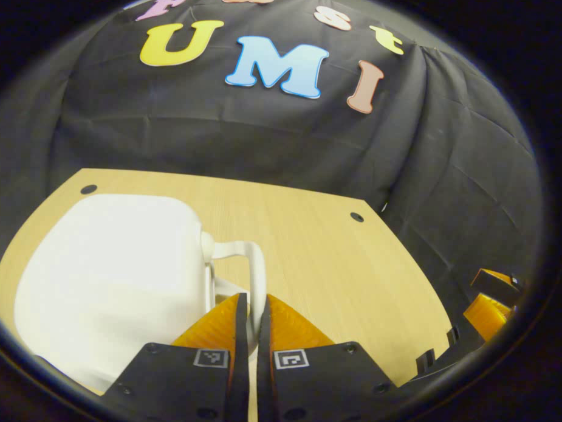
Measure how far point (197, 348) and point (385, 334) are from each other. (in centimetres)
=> 39.2 centimetres
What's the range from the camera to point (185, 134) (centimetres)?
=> 68.5 centimetres
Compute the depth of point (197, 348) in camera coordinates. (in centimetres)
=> 6.5 centimetres
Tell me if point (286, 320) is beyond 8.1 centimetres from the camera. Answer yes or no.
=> yes
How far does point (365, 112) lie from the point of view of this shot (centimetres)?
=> 72.9 centimetres
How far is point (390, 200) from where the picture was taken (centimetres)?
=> 101.2 centimetres
